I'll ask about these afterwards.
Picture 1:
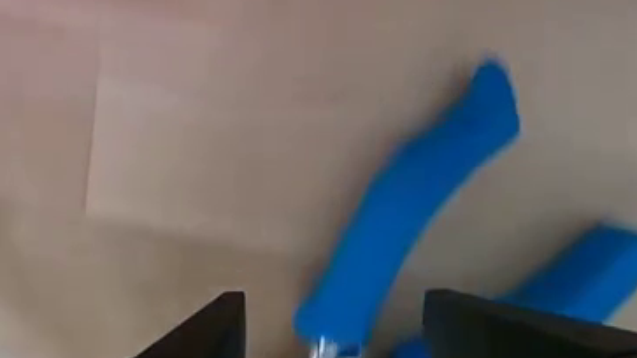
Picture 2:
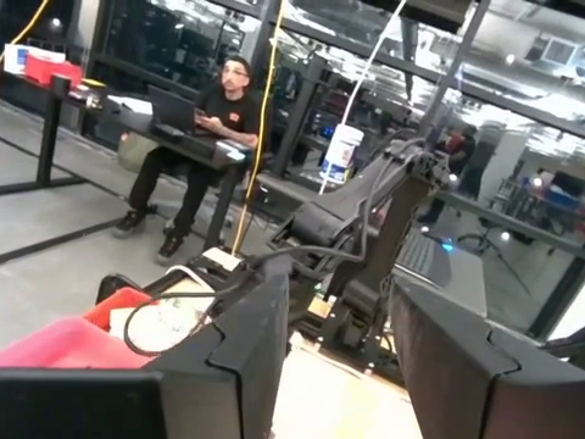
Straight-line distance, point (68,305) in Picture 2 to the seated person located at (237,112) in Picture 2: 160.2 cm.
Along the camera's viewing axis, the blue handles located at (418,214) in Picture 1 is 13.9 cm out.
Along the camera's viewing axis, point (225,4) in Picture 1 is 13.6 cm out.
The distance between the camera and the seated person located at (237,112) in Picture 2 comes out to 277.5 cm.
